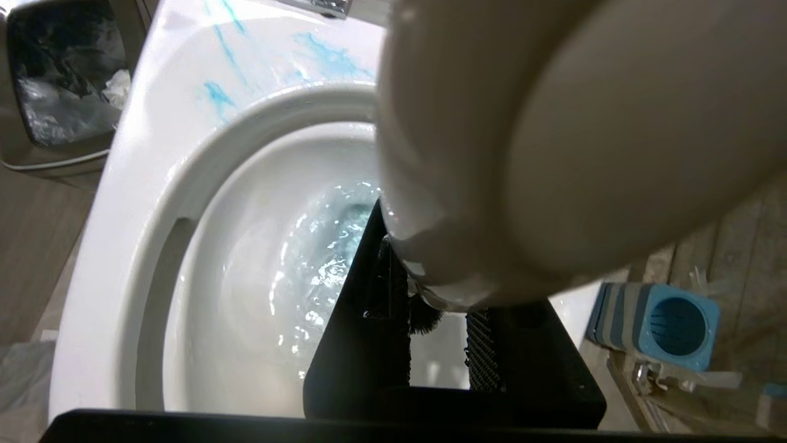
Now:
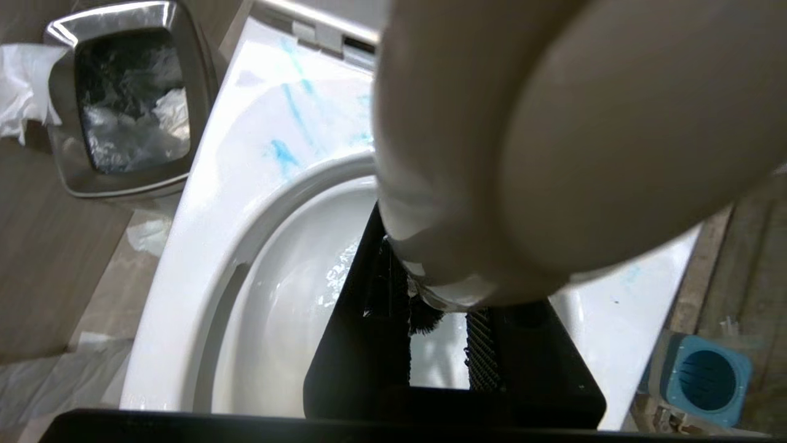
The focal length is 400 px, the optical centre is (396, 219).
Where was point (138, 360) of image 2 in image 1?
[71, 314]
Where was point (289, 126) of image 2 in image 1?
[222, 67]
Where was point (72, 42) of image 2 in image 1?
[5, 10]
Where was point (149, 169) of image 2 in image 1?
[92, 139]
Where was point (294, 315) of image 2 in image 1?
[250, 279]
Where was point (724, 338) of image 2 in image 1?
[693, 287]
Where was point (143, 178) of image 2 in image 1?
[86, 148]
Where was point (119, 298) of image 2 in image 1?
hidden
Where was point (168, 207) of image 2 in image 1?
hidden
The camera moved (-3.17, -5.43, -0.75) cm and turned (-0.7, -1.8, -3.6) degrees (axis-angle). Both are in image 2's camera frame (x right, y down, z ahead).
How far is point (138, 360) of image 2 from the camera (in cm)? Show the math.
Same point in image 1: (71, 314)
Lens distortion: small
With the camera's turn undone = (71, 314) rotated by (0.7, 1.8, 3.6) degrees = (87, 287)
Disparity in y = 287 - 360 = -73 px
Pixels from centre = 287 - 219 = 68 px
Depth = (focal length * move down - pixels from centre * move ahead) / disparity = (400 * (-5.43) - 68 * (-0.75)) / (-73) = (-2172 - (-51)) / (-73) = -2121 / (-73) = 29.1 cm
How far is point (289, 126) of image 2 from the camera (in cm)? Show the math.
Same point in image 1: (222, 67)
Lens distortion: small
With the camera's turn undone = (222, 67) rotated by (0.7, 1.8, 3.6) degrees = (246, 53)
Disparity in y = 53 - 126 = -73 px
Pixels from centre = 53 - 219 = -166 px
Depth = (focal length * move down - pixels from centre * move ahead) / disparity = (400 * (-5.43) - (-166) * (-0.75)) / (-73) = (-2172 - 124.5) / (-73) = -2296.5 / (-73) = 31.5 cm
